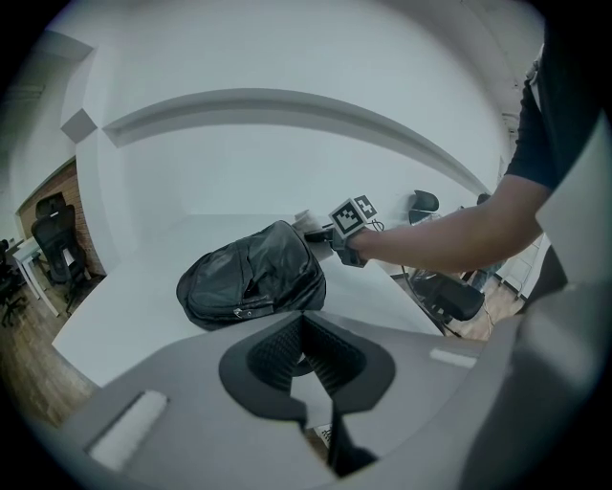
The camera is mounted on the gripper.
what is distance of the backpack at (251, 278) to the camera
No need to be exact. Maybe 270 mm.
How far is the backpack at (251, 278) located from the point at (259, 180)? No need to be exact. 790 mm
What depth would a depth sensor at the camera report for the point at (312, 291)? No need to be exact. Around 231 mm.
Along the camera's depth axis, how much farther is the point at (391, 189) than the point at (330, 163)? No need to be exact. About 170 mm further away.
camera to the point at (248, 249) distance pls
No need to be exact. That's 368 mm.
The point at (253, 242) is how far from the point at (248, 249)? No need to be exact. Close to 24 mm.
